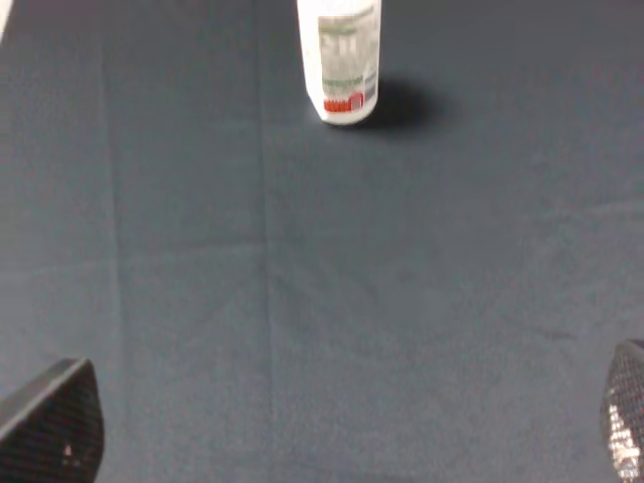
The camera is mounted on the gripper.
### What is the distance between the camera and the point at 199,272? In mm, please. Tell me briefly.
The depth of the point at 199,272 is 415 mm.

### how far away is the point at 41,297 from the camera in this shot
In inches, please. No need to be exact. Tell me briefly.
The point at 41,297 lies at roughly 16 in from the camera.

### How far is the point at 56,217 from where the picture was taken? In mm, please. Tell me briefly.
In camera coordinates, the point at 56,217 has a depth of 435 mm.

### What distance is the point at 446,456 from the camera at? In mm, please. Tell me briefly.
The depth of the point at 446,456 is 359 mm.

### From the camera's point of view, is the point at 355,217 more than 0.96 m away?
no

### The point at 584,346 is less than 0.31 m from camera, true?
no

